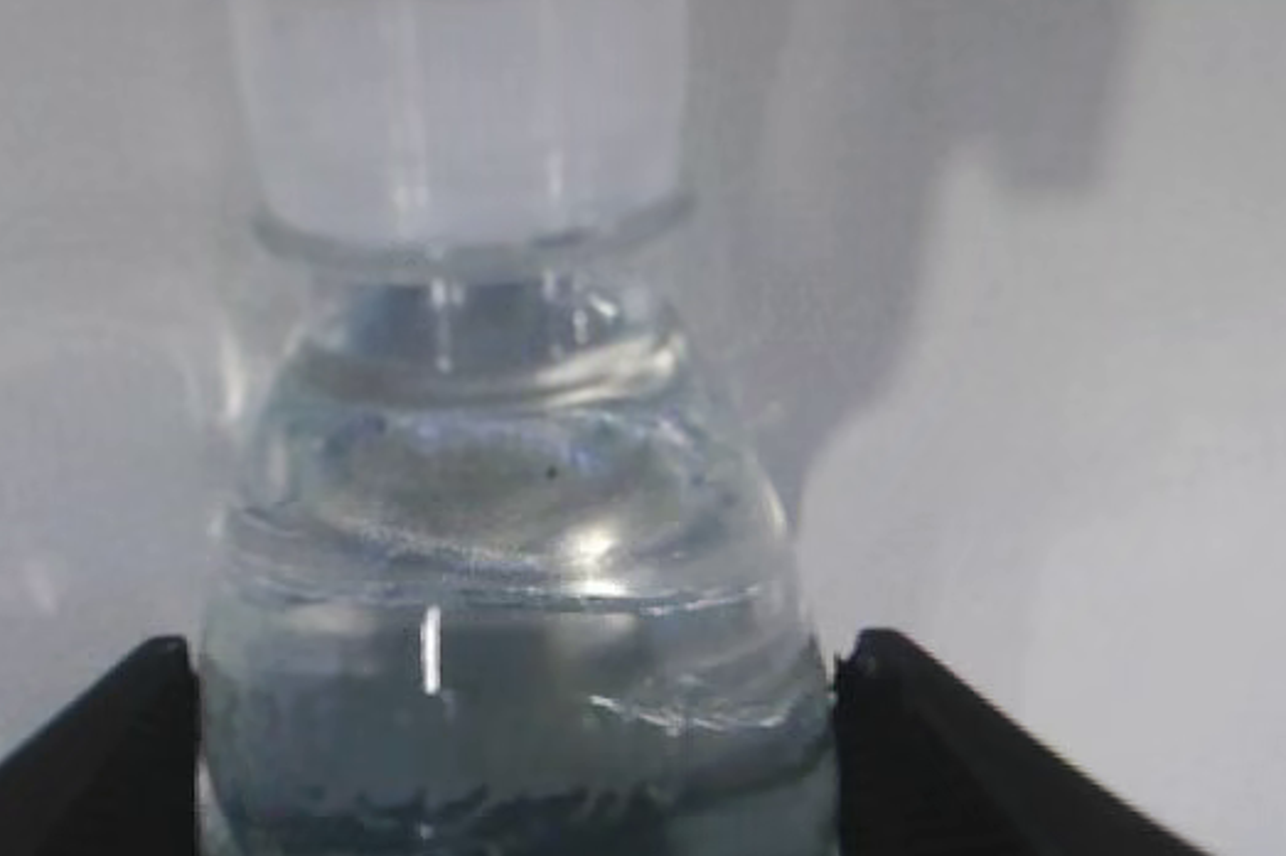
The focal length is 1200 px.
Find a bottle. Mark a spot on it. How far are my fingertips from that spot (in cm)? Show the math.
Where the fingertips would meet: pixel (516, 669), depth ≈ 12.1 cm
Bottle: pixel (517, 780), depth ≈ 10.3 cm
Ahead = object depth − fingertip depth = 10.3 − 12.1 = -1.8 cm
Right of the fingertips ≈ 0.0 cm
Down from the fingertips ≈ 0.6 cm
Total distance = √(ahead² + right² + down²) = √((-1.8)² + 0.0² + 0.6²) = 1.9 cm
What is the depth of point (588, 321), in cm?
12.6
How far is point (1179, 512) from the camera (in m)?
0.146
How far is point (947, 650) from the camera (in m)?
0.153
